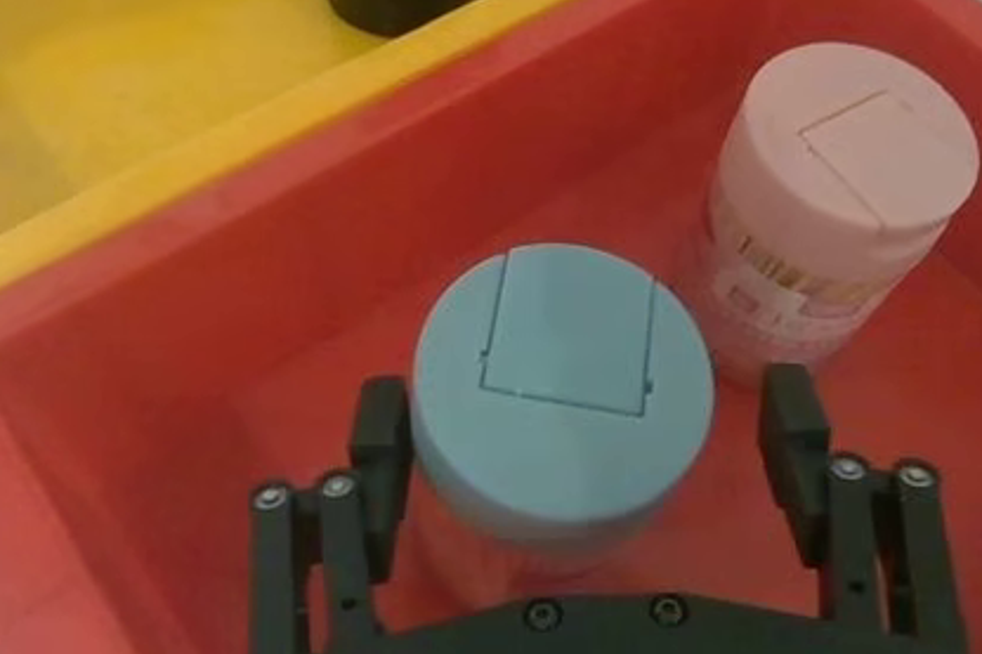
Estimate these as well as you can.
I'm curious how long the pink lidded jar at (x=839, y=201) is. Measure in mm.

76 millimetres

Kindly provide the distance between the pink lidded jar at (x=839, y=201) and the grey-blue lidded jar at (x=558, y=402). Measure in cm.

6.8 centimetres

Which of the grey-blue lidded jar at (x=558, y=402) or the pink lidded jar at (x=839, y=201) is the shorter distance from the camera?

the grey-blue lidded jar

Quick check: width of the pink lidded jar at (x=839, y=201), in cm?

4.6 centimetres

